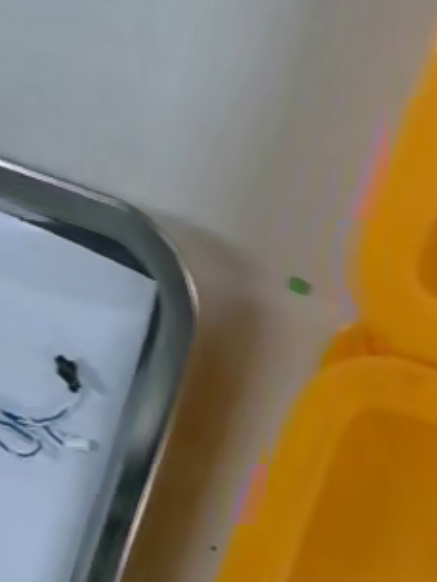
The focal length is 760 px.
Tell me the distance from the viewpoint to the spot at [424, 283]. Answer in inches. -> Approximately 7.4 in.
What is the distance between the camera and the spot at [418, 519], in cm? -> Approximately 26.9 cm.
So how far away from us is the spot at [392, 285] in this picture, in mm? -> Approximately 187 mm.
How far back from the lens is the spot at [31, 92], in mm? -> Approximately 263 mm.
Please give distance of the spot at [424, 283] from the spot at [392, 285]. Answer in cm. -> Approximately 0.9 cm.
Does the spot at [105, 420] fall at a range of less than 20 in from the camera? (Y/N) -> Y.
